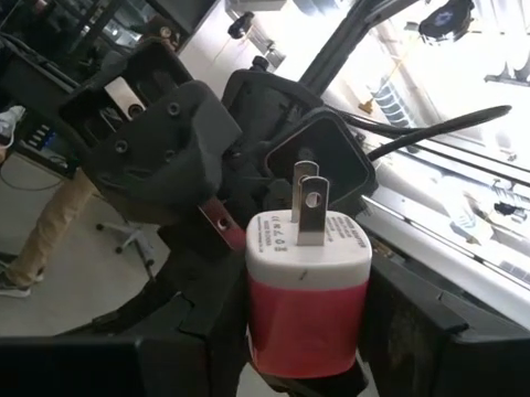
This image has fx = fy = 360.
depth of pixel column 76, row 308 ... 2.223 m
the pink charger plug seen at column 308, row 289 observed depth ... 0.080 m
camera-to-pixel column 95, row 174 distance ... 0.142 m
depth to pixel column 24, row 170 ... 3.354 m
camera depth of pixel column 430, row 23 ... 2.844 m
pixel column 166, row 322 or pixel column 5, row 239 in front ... pixel column 166, row 322
